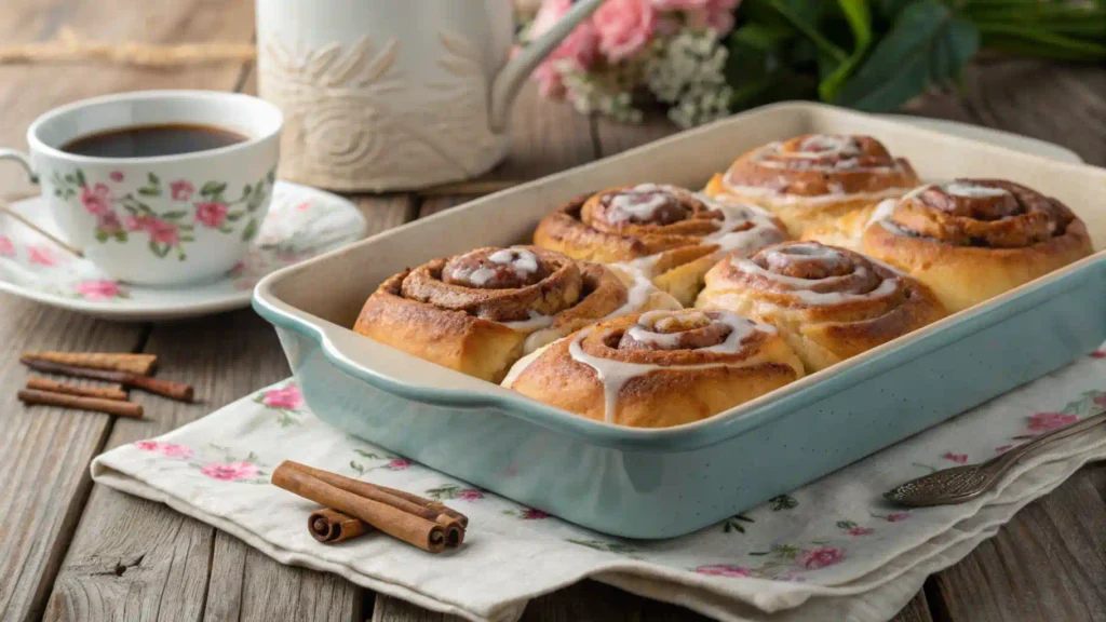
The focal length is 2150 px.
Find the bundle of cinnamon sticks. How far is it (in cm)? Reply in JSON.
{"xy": [369, 509], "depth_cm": 65.2}
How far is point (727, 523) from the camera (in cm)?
65.6
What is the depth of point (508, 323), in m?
0.714
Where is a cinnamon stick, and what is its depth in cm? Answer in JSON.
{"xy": [387, 498], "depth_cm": 66.0}
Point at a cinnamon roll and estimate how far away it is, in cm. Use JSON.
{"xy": [498, 306], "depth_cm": 71.5}
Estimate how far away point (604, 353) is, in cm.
67.1
